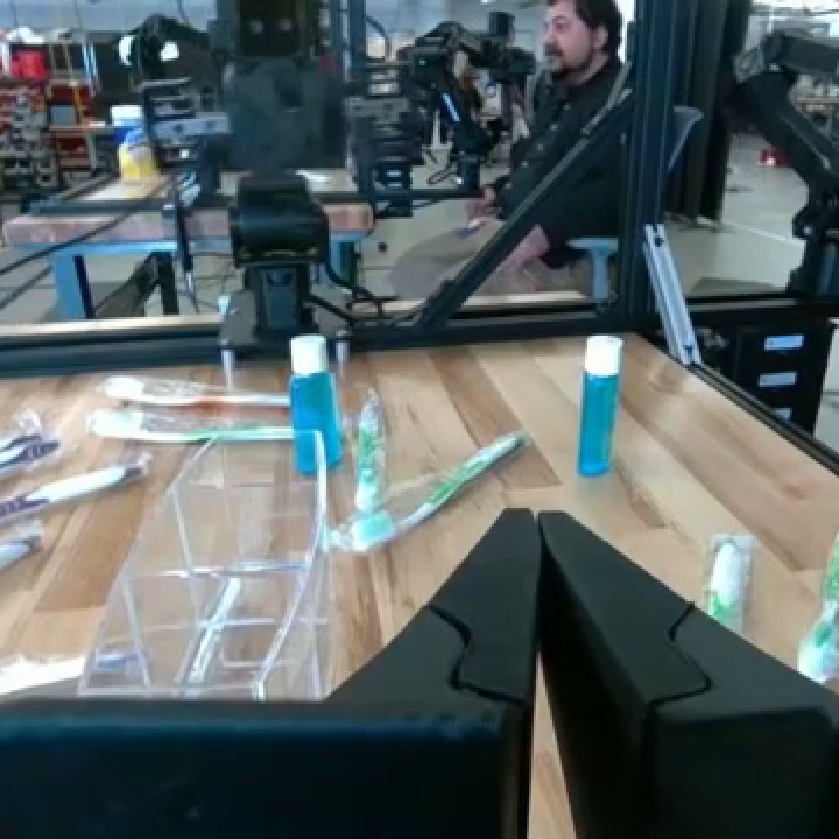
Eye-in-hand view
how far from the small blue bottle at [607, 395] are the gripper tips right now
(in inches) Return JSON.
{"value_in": 16.9}
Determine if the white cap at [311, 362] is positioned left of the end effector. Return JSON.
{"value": true}
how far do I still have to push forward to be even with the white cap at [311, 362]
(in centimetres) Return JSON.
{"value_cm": 40.8}
